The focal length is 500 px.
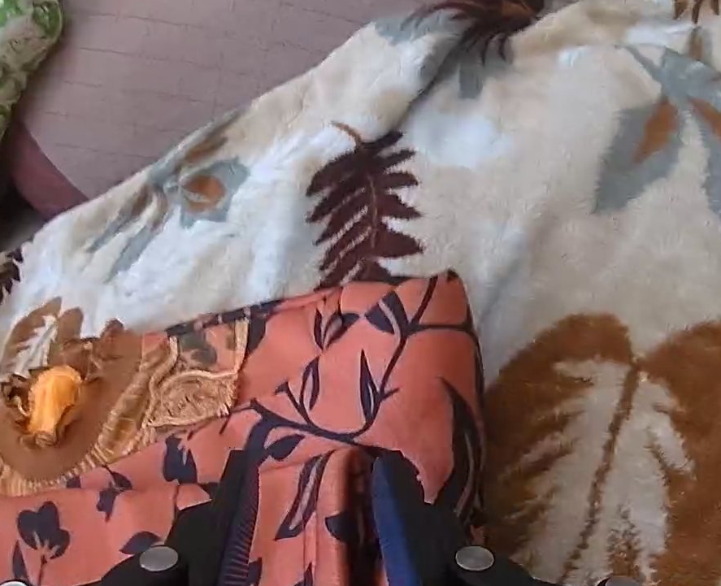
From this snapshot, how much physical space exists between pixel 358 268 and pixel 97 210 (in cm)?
26.6

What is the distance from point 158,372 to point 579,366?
0.617 feet

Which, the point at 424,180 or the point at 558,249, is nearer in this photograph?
the point at 558,249

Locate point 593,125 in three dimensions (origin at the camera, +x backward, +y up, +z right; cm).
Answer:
(-19.5, 7.5, 10.4)

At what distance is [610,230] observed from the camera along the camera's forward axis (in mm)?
180

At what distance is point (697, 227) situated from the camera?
16.3cm

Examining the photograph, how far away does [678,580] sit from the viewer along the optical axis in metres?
0.11

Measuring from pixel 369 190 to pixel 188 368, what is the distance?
124 mm

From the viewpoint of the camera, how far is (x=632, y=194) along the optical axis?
0.602 feet

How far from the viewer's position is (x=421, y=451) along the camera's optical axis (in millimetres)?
128

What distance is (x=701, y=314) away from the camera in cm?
14.7

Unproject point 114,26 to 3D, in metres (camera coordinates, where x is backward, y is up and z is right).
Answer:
(-0.349, 0.237, -0.204)

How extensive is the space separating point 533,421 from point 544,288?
0.168ft

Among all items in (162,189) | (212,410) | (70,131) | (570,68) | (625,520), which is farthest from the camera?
(70,131)

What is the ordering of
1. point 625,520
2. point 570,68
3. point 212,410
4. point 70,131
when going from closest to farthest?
1. point 625,520
2. point 212,410
3. point 570,68
4. point 70,131

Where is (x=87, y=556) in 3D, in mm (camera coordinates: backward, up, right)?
(-156, -104, -107)

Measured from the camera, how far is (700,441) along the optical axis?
127 millimetres

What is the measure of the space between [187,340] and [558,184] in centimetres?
18.3

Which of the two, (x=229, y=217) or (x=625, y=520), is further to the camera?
(x=229, y=217)

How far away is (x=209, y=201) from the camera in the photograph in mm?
310

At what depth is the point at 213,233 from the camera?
0.29 m

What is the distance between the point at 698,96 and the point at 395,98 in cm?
15.4

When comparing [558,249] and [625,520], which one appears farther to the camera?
[558,249]
